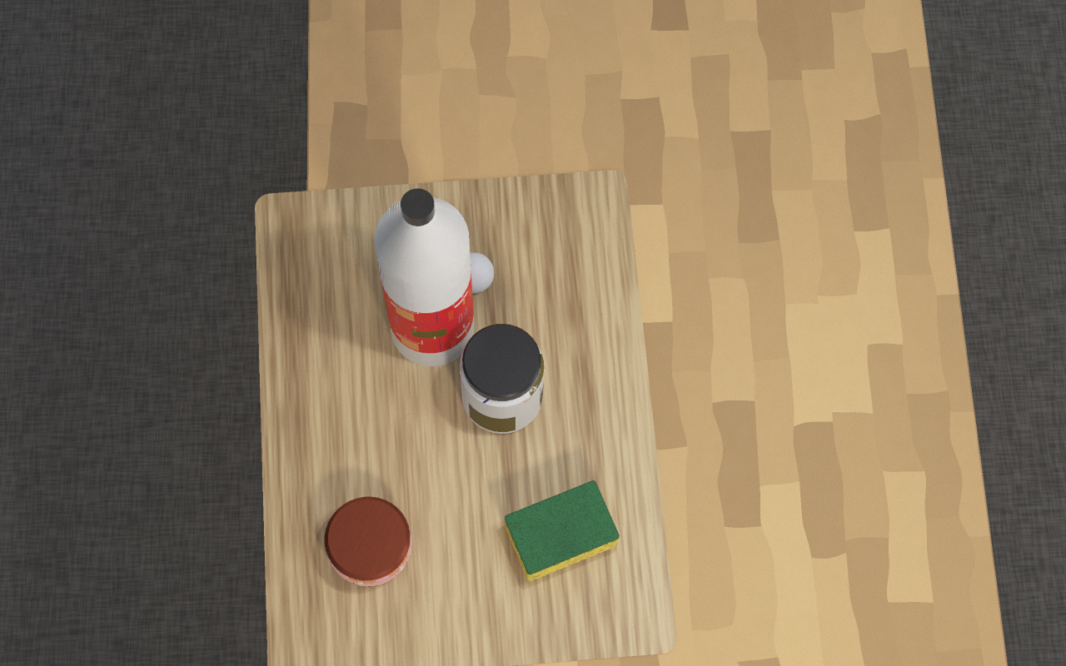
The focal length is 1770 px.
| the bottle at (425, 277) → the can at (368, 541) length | 1.0 feet |
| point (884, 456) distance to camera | 6.0 feet |
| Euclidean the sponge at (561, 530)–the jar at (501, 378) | 0.5 feet |
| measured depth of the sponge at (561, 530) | 5.7 feet |
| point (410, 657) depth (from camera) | 5.7 feet |
